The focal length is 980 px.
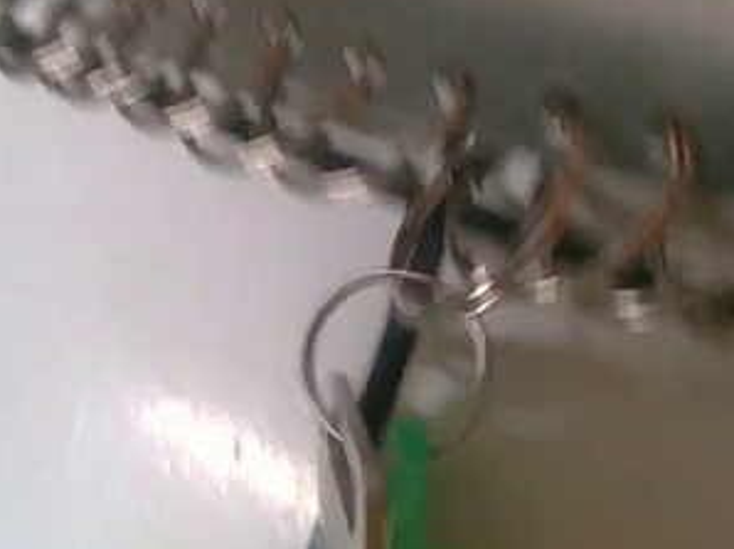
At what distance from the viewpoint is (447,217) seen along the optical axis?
0.099 meters

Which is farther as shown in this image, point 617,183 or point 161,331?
point 161,331

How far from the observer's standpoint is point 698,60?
0.289 ft

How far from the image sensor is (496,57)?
9.5cm

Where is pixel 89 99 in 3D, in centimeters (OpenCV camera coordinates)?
(-3.3, -2.1, 11.5)

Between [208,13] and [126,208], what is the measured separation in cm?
2.5

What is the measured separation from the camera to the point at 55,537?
0.401ft

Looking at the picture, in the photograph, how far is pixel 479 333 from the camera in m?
0.098

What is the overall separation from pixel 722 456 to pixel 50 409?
0.079 m

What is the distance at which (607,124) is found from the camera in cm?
9.2

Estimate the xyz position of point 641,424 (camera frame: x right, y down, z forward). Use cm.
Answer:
(2.6, 1.4, 9.3)

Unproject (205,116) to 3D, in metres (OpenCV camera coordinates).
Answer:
(-0.018, -0.018, 0.109)

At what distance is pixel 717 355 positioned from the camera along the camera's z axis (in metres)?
0.090

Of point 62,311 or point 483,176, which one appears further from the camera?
point 62,311

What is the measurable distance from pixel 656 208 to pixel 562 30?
0.063ft

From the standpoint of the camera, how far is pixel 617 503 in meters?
0.094

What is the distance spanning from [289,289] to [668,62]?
0.149ft

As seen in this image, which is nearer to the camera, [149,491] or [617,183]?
[617,183]

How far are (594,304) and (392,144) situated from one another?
2.6 cm

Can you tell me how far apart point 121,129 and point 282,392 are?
0.119ft

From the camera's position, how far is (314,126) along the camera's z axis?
104 millimetres
